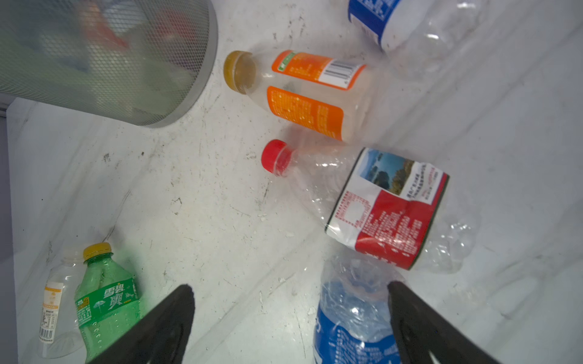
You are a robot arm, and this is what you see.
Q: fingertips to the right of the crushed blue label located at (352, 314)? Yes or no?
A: No.
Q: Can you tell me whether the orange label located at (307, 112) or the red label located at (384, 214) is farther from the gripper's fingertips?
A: The orange label.
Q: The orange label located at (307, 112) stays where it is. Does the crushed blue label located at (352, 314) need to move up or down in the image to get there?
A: Up.
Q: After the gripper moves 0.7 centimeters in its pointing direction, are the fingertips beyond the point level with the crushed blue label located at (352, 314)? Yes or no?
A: No.
